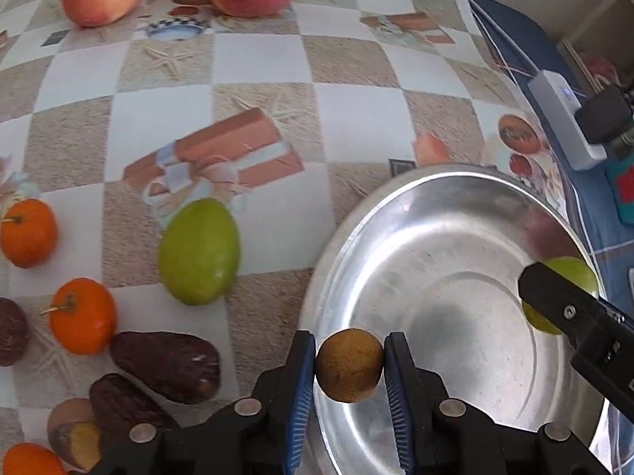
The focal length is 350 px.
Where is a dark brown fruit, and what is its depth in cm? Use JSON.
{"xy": [179, 366], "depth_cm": 12.3}
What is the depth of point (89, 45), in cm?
17.3
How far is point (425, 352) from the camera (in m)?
0.187
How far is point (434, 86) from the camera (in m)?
0.241
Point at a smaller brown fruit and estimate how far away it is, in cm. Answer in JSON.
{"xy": [350, 358], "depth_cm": 10.5}
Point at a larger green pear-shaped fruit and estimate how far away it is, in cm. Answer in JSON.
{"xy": [201, 245], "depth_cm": 13.6}
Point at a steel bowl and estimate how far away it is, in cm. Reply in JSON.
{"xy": [429, 257], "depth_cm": 20.5}
